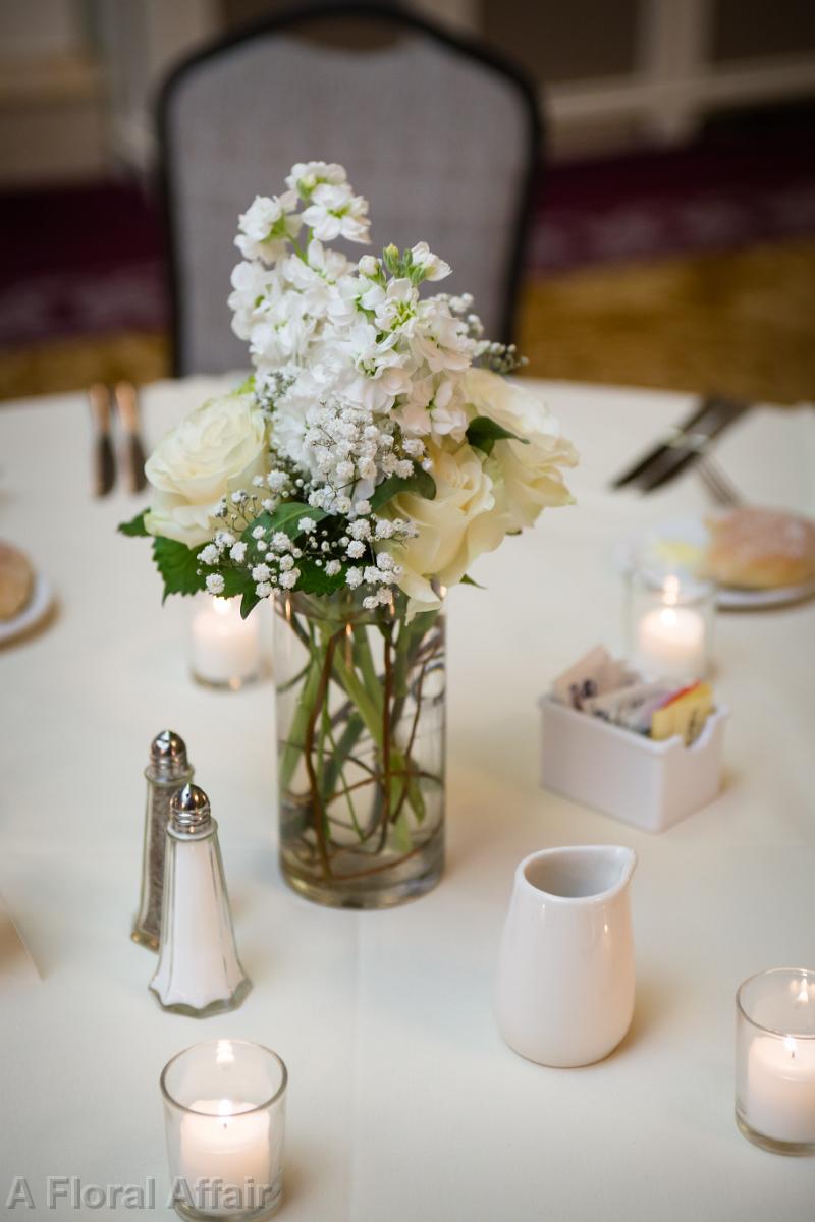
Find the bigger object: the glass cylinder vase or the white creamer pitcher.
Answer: The glass cylinder vase
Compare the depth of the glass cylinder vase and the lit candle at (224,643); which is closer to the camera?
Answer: The glass cylinder vase
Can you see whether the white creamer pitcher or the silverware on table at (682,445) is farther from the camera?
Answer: The silverware on table
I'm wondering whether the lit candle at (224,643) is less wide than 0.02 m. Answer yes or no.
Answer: No
